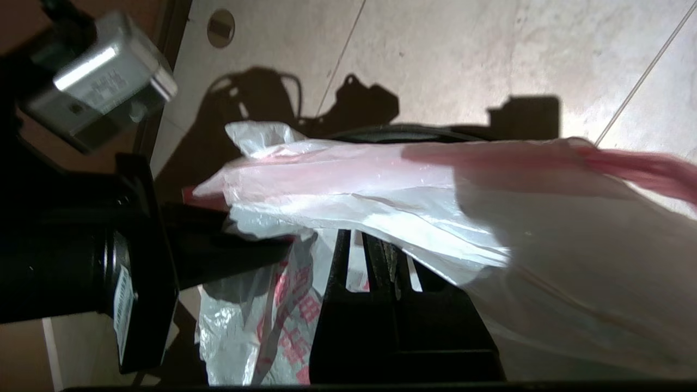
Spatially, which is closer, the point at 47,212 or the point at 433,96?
the point at 47,212

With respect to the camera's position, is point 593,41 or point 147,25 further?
point 147,25

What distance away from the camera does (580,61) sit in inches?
13.32

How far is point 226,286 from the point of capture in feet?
0.64

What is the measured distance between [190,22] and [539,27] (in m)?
0.51

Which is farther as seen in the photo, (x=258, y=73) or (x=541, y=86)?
(x=258, y=73)

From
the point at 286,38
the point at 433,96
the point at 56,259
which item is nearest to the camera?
the point at 56,259

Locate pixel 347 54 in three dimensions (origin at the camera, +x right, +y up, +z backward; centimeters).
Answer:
(-0.4, 18.4, -45.2)

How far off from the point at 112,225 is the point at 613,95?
1.341ft

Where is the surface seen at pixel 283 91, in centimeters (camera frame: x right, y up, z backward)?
(-9.5, 14.9, -49.7)

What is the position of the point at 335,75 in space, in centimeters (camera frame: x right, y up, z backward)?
(-1.9, 15.9, -46.1)

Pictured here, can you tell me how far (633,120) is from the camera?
324mm

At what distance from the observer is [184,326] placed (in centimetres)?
62.8

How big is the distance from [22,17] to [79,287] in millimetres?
466

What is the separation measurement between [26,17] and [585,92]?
2.103 feet

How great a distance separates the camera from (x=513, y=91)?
367 millimetres

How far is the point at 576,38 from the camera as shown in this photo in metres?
0.34

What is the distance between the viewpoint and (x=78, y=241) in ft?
0.50

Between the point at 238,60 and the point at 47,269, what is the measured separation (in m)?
0.46

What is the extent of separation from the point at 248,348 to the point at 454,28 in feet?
1.24

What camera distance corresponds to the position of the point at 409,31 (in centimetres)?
41.5

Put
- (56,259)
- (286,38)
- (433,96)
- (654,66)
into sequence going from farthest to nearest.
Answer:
(286,38), (433,96), (654,66), (56,259)

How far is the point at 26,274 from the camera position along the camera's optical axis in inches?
5.63
